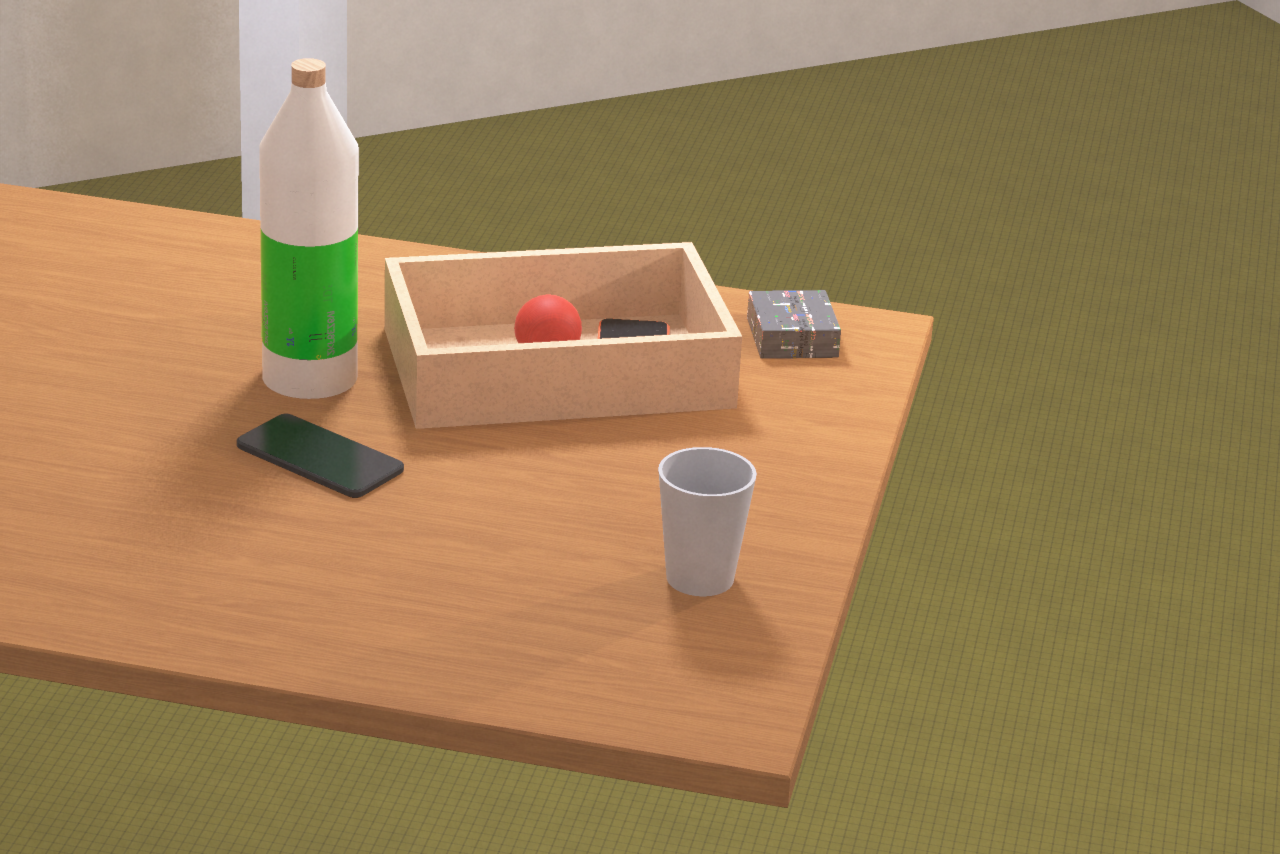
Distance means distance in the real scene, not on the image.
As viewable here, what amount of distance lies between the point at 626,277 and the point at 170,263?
0.46 meters

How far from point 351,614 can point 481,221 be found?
8.883 feet

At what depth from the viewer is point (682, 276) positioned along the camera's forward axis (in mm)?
2917

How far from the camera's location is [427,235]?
5.05 meters

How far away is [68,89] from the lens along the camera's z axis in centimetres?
508.2

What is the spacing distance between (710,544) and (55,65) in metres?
2.87

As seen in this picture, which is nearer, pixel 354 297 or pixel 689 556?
pixel 689 556

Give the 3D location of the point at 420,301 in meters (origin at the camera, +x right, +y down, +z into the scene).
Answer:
(-0.210, -0.120, 2.873)

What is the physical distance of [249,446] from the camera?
2.66 metres

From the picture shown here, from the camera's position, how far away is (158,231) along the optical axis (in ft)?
10.02

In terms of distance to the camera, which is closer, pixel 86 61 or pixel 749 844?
pixel 749 844

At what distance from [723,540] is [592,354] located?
0.32 meters

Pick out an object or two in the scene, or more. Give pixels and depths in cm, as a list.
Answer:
- box [793,324]: 287.2 cm
- cup [704,517]: 244.8 cm

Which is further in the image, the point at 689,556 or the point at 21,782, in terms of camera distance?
the point at 21,782

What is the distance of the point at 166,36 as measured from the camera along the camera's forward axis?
5.12 metres

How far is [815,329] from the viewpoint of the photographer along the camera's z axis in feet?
9.40

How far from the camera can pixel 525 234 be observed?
5070 mm

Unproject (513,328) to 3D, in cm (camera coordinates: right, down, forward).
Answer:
(-12.2, -9.5, 289.7)
